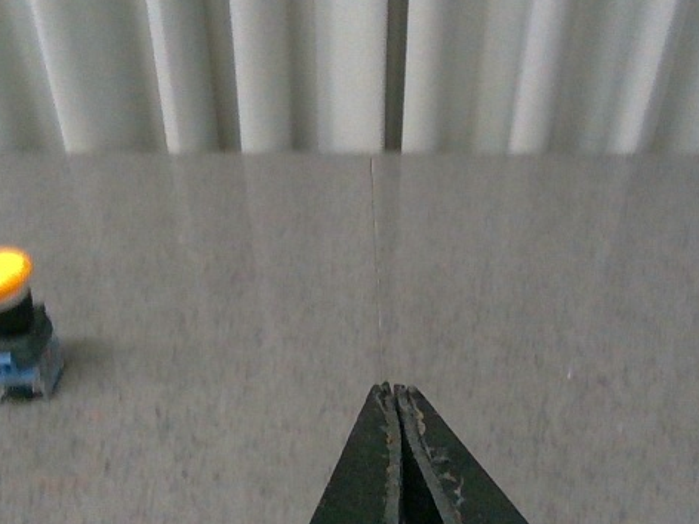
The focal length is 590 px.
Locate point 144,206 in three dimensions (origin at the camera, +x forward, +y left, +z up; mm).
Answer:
(519, 183, 49)

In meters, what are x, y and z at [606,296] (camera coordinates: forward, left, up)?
(0.408, -0.175, -0.024)

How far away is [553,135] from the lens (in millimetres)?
664

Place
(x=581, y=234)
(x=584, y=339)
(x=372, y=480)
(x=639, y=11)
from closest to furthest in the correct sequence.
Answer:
(x=372, y=480) < (x=584, y=339) < (x=581, y=234) < (x=639, y=11)

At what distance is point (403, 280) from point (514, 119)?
12.40 inches

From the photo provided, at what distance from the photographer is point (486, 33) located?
612 mm

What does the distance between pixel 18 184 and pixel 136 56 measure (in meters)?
0.193

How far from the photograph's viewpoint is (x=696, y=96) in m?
0.652

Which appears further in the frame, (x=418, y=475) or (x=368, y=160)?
(x=368, y=160)

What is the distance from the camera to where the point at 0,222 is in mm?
488

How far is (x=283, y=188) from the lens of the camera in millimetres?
554

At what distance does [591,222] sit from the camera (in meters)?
0.502

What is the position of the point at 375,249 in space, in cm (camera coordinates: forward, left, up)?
(45.9, -2.0, 1.0)

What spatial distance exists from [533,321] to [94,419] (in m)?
0.267

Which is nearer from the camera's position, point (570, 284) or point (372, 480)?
point (372, 480)

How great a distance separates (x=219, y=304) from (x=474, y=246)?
0.661 feet

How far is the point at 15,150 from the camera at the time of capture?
67.5 centimetres

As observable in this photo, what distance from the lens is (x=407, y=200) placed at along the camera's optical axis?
53.6 cm

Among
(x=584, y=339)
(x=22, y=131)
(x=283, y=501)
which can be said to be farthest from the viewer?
(x=22, y=131)

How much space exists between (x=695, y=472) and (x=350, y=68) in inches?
19.01

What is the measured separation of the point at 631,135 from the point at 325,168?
33.9cm

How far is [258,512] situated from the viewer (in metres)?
0.256
